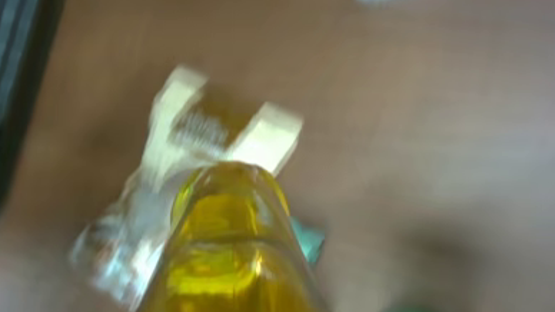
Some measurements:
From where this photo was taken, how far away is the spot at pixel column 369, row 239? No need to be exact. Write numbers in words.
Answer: Fifteen inches
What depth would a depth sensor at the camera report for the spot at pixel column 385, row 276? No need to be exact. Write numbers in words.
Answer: Fifteen inches
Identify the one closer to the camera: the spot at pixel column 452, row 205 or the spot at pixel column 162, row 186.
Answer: The spot at pixel column 452, row 205
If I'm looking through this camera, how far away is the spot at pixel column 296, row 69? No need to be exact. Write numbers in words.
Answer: Seventeen inches
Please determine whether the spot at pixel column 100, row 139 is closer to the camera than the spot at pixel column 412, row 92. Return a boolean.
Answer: False
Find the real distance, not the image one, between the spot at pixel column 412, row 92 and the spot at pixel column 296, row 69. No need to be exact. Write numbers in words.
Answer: Four inches
